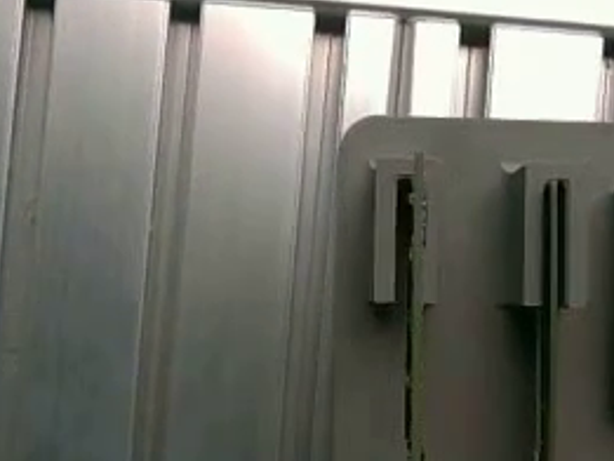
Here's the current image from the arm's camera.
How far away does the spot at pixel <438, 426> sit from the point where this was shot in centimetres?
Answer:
23.9 cm
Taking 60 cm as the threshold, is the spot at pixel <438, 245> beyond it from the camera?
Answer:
No
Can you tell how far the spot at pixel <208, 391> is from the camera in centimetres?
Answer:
25.0 cm
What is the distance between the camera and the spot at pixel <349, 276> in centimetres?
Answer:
24.6 cm
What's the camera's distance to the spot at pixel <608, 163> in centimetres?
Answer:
24.4 cm
